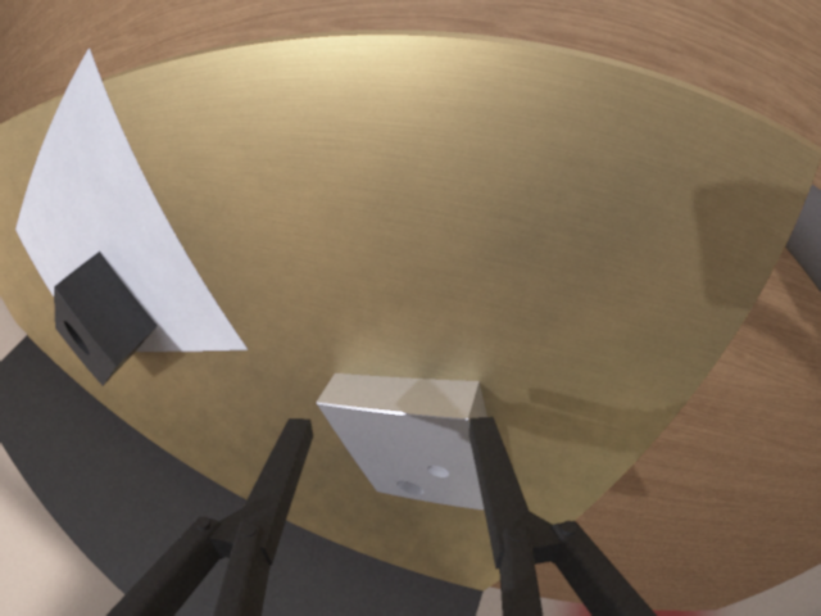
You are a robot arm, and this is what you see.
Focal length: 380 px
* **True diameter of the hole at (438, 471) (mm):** 14 mm
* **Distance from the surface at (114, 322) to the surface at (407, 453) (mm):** 257 mm
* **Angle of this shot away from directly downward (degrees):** 43 deg
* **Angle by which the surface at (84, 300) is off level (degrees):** 90 deg
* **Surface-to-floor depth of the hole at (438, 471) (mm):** 3 mm
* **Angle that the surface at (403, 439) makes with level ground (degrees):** 0 deg
